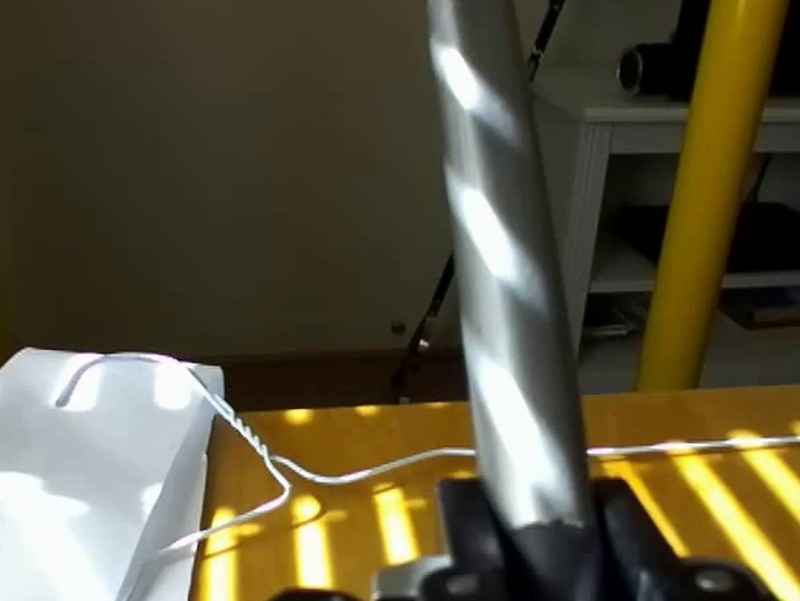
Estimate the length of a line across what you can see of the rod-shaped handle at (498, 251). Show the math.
True span ≈ 1.6 cm
Edge pixels: (455, 257), (554, 245)
Span in pixels = √((554 - 455)² + (257 - 245)²) = 100 px
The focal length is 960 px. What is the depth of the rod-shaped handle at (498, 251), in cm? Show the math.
Distance from the camera = focal length × true span / span in pixels = 960 × 1.6 / 100 = 15.4 cm
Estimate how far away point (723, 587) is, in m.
0.126
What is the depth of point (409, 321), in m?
2.091
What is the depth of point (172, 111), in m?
1.789
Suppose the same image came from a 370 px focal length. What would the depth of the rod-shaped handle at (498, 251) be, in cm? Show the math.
Distance from the camera = focal length × true span / span in pixels = 370 × 1.6 / 100 = 5.9 cm
